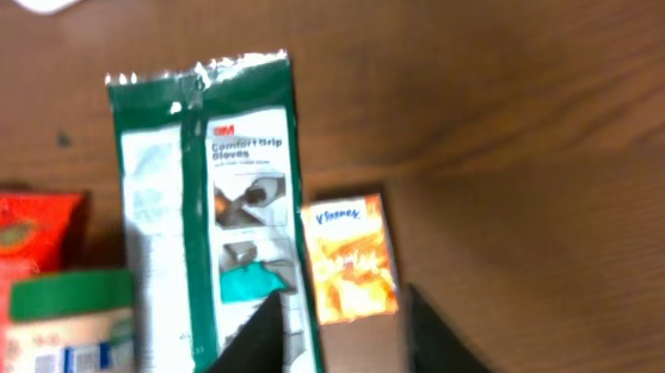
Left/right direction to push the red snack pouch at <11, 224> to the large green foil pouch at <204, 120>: right.
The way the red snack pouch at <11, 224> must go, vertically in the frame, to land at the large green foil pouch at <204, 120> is up.
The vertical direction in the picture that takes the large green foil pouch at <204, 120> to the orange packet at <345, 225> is down.
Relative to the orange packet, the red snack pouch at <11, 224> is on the left in the image.
